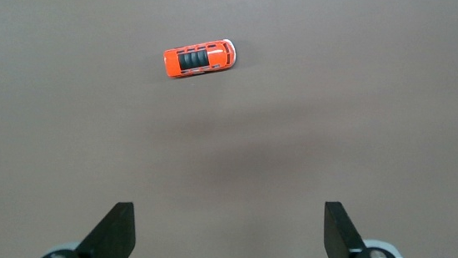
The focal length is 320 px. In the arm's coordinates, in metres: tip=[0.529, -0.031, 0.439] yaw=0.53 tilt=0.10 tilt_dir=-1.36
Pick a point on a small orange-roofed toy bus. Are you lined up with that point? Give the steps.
Small orange-roofed toy bus: pixel (211, 56)
Where the gripper would land: (252, 75)
Offset right in the picture ≈ -0.067 m
Offset up in the picture ≈ 0.042 m
Picture right, in the arm's axes = (cos(yaw), sin(yaw)) = (cos(0.53), sin(0.53)) = (0.863, 0.506)
Picture up, in the arm's axes = (-sin(yaw), cos(yaw)) = (-0.506, 0.863)
Move = offset right × picture right + offset up × picture up = -0.067 × (0.863, 0.506) + 0.042 × (-0.506, 0.863) = (-0.079, 0.002) m
Goal = tip + move = (0.529, -0.031) + (-0.079, 0.002) = (0.450, -0.029) m
Length of the move = √((-0.079)² + 0.002²) = 0.079 m
Lined up (within 0.02 m)? 0.079 ≥ 0.02, so no
